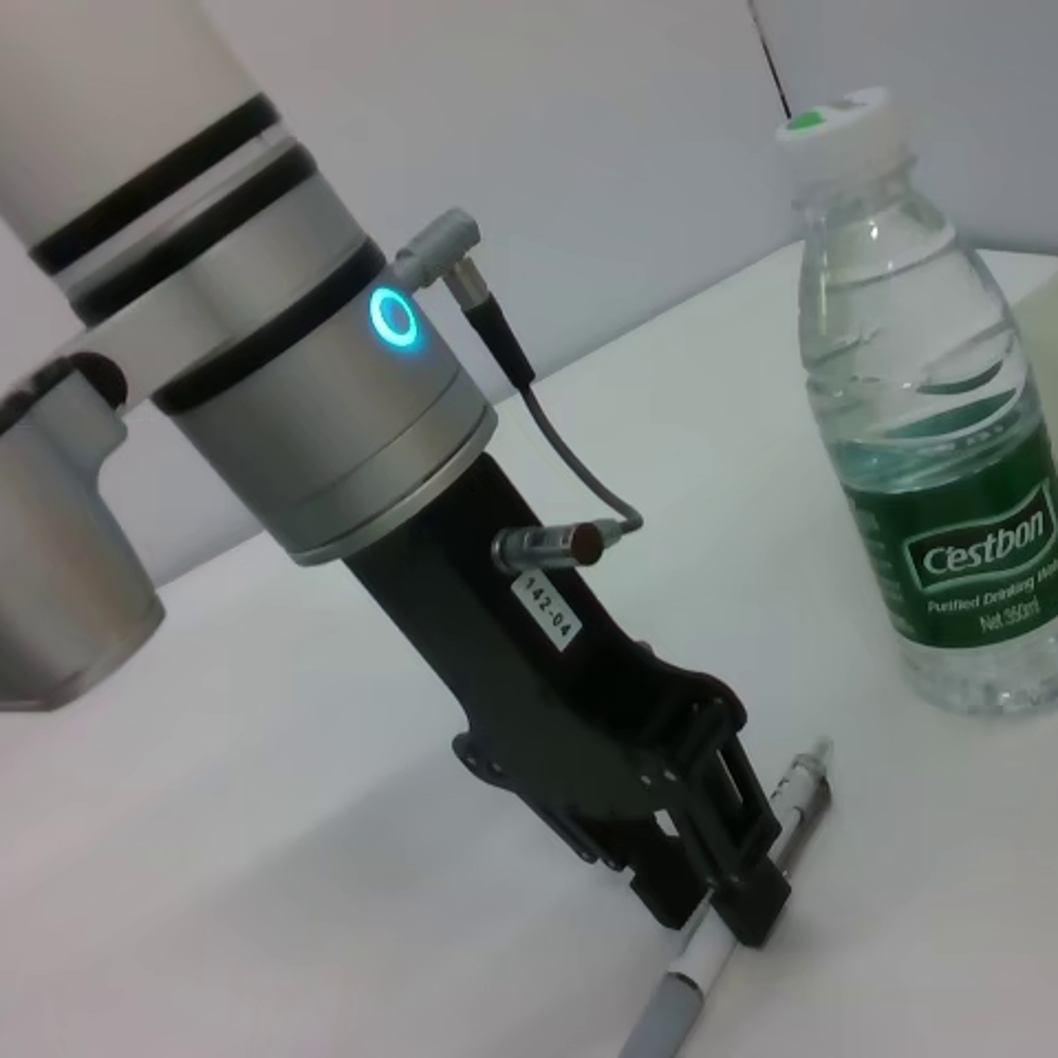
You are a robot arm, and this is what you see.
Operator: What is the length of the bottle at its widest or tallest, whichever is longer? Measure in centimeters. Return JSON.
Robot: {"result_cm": 17.6}
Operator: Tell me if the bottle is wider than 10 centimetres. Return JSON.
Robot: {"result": false}
